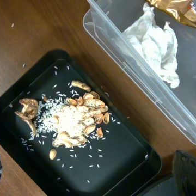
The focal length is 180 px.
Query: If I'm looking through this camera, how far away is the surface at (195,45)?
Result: Approx. 0.330 m
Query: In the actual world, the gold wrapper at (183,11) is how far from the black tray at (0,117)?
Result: Approx. 0.371 m
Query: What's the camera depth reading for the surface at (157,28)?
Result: Approx. 0.290 m
